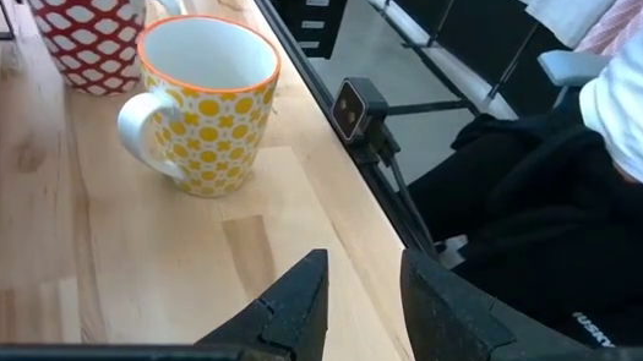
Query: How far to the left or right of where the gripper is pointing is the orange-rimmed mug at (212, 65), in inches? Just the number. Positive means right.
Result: -4
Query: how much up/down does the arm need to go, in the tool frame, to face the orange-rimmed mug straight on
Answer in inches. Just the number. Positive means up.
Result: 2
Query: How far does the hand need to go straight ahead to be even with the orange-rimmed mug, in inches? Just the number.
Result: 8
